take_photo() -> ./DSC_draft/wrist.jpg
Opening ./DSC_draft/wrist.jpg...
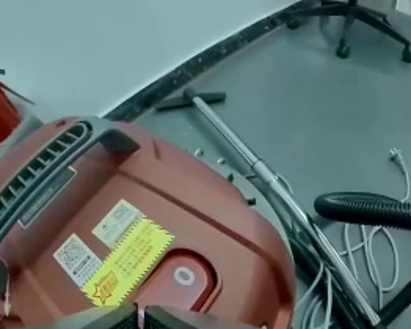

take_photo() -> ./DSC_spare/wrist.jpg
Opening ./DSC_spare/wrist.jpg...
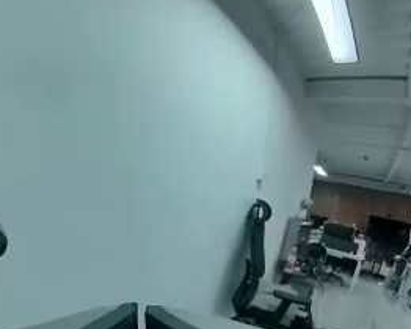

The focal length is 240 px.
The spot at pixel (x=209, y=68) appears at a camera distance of 49 in.
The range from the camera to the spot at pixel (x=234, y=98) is 58 in.
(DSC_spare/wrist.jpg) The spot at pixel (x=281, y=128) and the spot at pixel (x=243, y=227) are 38 in apart.
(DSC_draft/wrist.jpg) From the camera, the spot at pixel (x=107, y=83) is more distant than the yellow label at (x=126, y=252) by 24 in.
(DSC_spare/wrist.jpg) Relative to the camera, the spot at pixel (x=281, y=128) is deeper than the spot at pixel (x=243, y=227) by 15 in.
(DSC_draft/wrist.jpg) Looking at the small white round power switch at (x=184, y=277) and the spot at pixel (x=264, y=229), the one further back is the spot at pixel (x=264, y=229).
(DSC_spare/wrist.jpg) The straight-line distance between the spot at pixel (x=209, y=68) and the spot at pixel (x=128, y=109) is 23 in.
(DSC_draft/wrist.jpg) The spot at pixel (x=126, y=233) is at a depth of 5 in.
